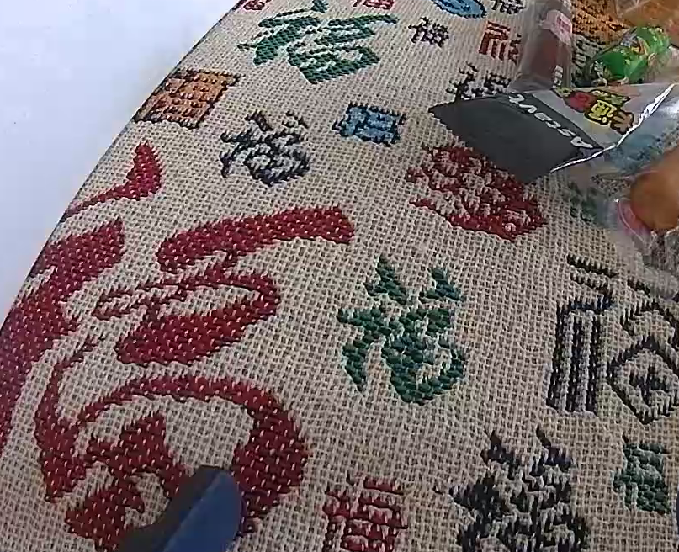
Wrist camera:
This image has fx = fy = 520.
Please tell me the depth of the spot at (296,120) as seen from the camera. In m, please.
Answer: 0.182
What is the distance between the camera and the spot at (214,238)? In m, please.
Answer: 0.152
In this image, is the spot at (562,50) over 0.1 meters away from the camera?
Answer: Yes.
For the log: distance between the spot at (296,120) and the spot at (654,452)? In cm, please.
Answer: 16.0
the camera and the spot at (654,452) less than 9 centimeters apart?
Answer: No.
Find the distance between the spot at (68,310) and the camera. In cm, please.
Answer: 13.7
